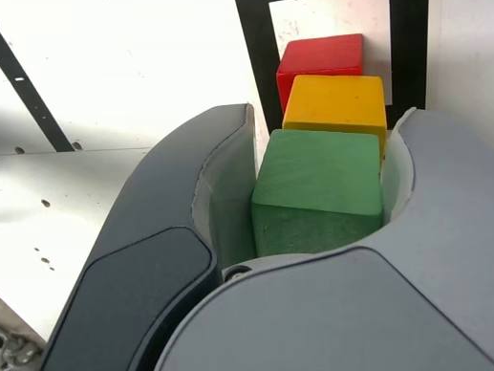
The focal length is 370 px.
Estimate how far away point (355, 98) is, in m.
0.155
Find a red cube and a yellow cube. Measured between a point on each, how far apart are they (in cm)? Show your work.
Red cube: pixel (321, 59), depth ~ 18.4 cm
Yellow cube: pixel (332, 103), depth ~ 15.5 cm
Gap in the image plane ~ 2.5 cm
Depth gap = 18.4 - 15.5 = 2.9 cm
Distance = sqrt(gap in the image plane**2 + depth gap**2) = sqrt(2.5**2 + 2.9**2) = 3.8 cm
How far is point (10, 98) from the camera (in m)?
0.290
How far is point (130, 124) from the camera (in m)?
0.278
